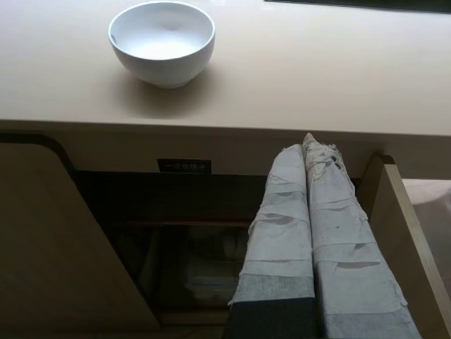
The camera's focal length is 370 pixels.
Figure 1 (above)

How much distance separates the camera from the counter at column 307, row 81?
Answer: 46.0 centimetres
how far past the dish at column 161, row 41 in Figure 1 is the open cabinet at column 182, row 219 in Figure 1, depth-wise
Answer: 33.6 centimetres
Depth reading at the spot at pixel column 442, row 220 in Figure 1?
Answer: 71.7 centimetres
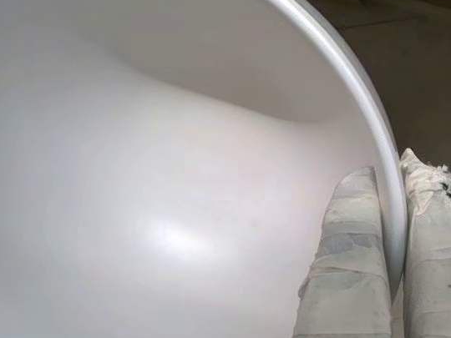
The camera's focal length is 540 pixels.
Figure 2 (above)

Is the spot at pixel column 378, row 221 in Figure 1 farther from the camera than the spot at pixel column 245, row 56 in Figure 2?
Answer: yes
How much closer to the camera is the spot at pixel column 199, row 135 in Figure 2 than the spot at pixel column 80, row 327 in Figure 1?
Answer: 97.5 centimetres
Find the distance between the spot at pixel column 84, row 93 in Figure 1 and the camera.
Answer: 45.0 centimetres
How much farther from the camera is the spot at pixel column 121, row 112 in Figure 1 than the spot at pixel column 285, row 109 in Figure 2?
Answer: 27.4 centimetres
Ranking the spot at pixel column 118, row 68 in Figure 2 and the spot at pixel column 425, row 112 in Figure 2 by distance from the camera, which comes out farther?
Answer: the spot at pixel column 425, row 112 in Figure 2
